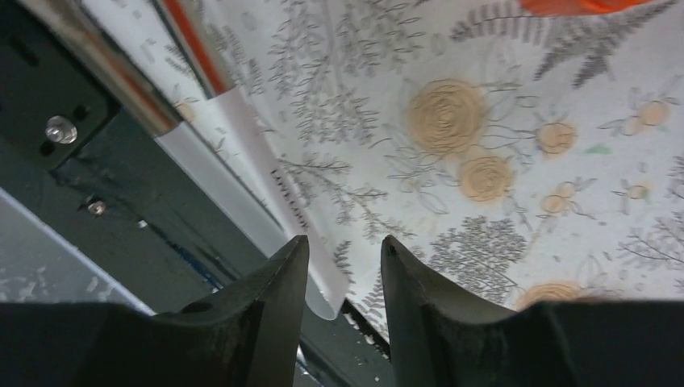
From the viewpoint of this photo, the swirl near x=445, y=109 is 0.175 m away.
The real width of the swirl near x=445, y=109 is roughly 0.038 m.
